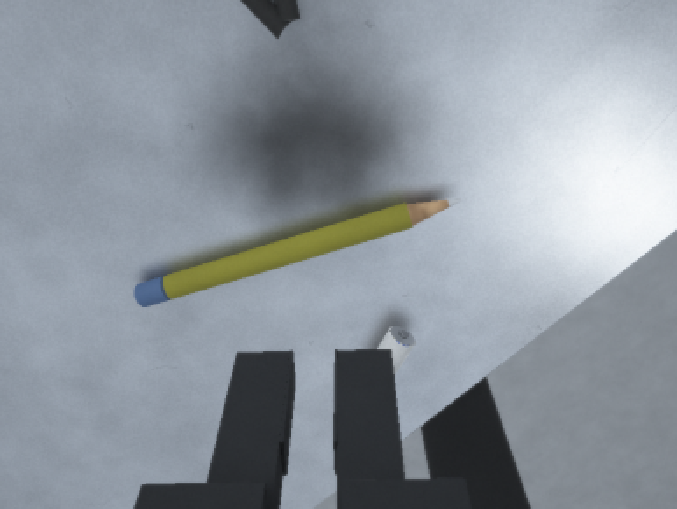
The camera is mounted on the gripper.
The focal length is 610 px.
- Camera distance of the spot at (48, 506)? In cm, please.
= 26.2
- Camera distance of the spot at (388, 104)? In cm, please.
= 17.8
- Camera distance of the pen at (288, 251)? In cm, please.
= 19.3
